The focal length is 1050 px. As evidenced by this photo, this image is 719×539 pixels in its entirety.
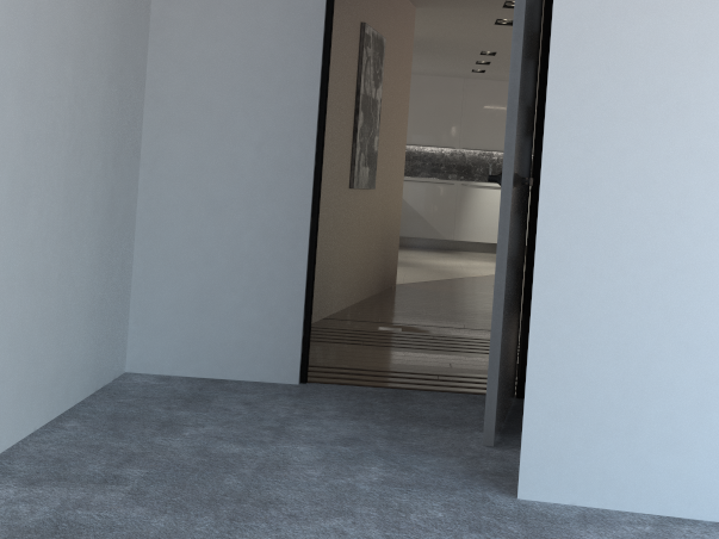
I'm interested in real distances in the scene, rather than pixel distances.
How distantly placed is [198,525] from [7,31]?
4.96 ft

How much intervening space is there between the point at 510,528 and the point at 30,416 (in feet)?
5.48

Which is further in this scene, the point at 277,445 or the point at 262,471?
the point at 277,445

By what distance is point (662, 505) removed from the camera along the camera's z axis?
3.11 meters

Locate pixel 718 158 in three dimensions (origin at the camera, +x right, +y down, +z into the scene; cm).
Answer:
(105, -32, 300)

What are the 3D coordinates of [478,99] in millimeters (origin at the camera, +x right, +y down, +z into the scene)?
(1736, -2470, 15052)

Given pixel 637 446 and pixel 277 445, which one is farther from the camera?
pixel 277 445

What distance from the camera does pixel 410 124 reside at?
1514cm

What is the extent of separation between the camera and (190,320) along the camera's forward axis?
4718 mm

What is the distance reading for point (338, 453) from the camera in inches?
142

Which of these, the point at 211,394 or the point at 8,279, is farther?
the point at 211,394

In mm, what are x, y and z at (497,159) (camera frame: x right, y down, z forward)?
(2059, -1638, 15433)

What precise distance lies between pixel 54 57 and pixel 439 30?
7.48 m

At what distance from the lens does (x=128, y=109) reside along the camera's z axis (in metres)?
4.41

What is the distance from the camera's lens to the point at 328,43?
461cm

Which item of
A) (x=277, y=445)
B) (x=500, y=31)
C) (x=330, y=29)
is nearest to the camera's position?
(x=277, y=445)

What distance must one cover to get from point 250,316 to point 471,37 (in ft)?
22.6

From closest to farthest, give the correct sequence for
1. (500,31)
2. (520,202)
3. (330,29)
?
(520,202) < (330,29) < (500,31)

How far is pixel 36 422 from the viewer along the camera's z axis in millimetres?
3669

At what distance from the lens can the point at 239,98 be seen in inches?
182

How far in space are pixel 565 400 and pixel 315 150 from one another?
193 cm

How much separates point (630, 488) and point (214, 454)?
4.35ft

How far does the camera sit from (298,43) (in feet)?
15.1
